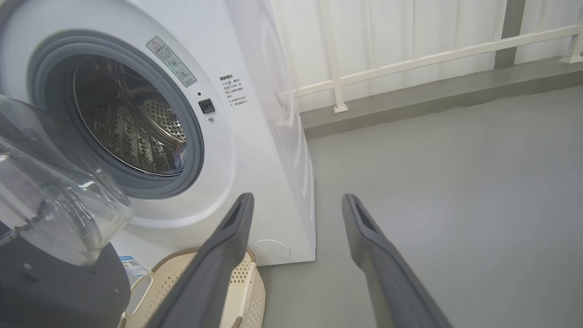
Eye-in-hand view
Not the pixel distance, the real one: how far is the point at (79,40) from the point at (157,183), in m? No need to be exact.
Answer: Just about 0.29 m.
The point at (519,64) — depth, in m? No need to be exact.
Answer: Roughly 1.08 m.
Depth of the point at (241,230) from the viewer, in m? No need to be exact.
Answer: Maybe 0.09 m.
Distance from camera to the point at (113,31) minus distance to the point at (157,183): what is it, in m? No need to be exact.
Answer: Approximately -0.20 m.
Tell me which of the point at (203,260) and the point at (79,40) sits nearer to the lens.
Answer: The point at (203,260) sits closer.
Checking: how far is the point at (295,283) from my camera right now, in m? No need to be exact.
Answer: 0.58 m from the camera.
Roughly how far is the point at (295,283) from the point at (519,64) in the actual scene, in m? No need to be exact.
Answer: 1.56 m
